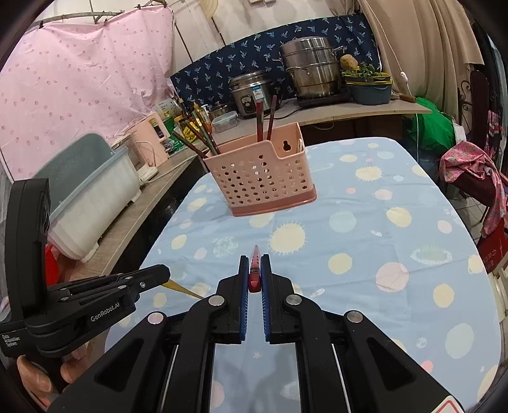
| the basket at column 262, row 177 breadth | 17.9 centimetres. |
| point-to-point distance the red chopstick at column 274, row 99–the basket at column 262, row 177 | 15.3 centimetres. |
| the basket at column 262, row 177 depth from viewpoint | 35.8 centimetres. |
